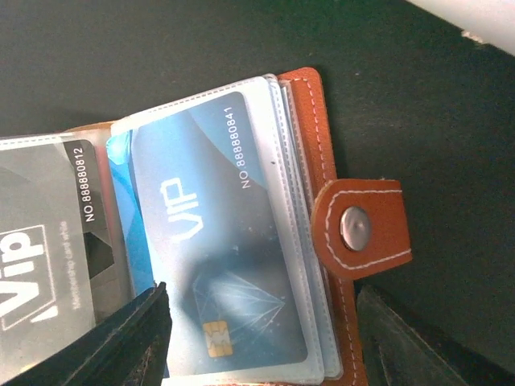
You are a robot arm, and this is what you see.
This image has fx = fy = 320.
### Would moving the gripper 0.02 metres in its pointing direction leave it still before the blue credit card at <217, 241>?
No

### As viewed from the wrist camera, by how much is the blue credit card at <217, 241> above or below the gripper's line, in meters? Digits only. Positive means down.
-0.016

### Say whether the blue credit card at <217, 241> is left of the gripper.
Yes

